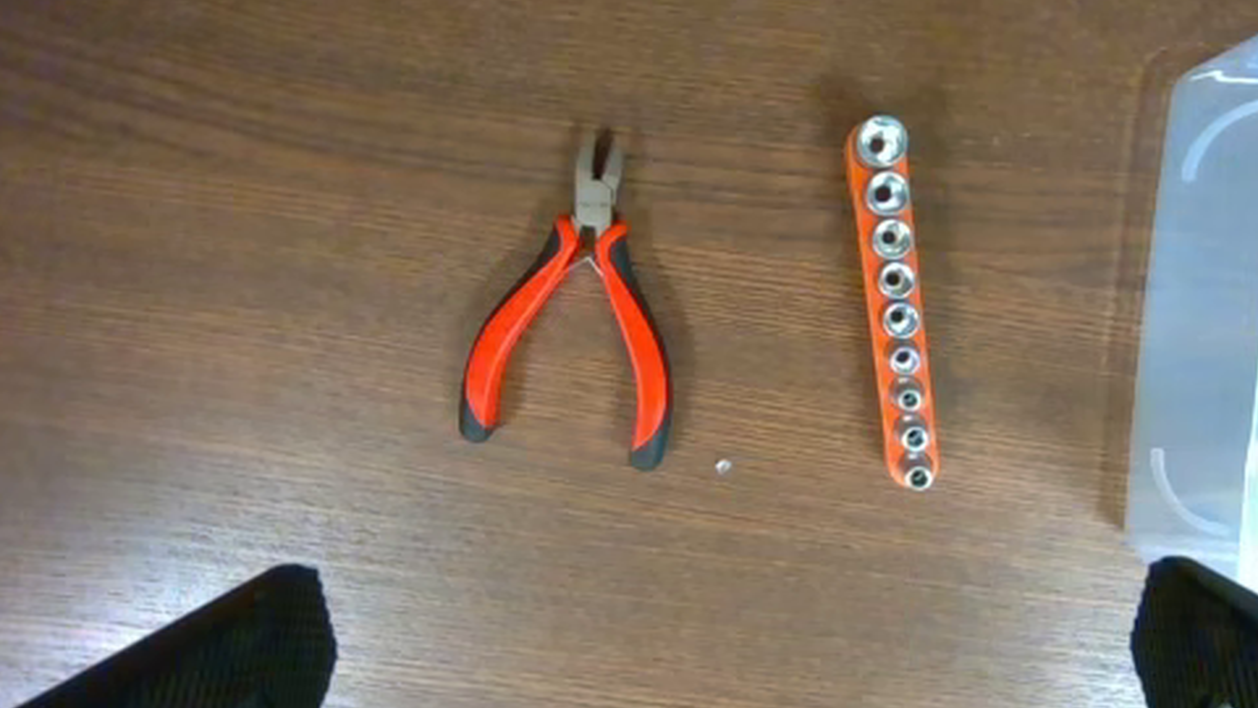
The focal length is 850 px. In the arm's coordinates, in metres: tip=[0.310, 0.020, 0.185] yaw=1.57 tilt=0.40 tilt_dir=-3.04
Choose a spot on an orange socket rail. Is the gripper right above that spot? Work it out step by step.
Orange socket rail: pixel (879, 169)
Where the gripper would land: (758, 371)
Gap right in the picture ~ 0.036 m
Gap up in the picture ~ 0.067 m
Picture right, in the arm's axes = (cos(yaw), sin(yaw)) = (cos(1.57), sin(1.57)) = (0.001, 1.000)
Picture up, in the arm's axes = (-sin(yaw), cos(yaw)) = (-1.000, 0.001)
Move = gap right * picture right + gap up * picture up = 0.036 * (0.001, 1.000) + 0.067 * (-1.000, 0.001) = (-0.067, 0.036) m
Goal = tip + move = (0.310, 0.020) + (-0.067, 0.036) = (0.243, 0.056) m
Distance to move = sqrt((-0.067)**2 + 0.036**2) = 0.076 m
Lined up (within 0.02 m)? 0.076 >= 0.02, so no
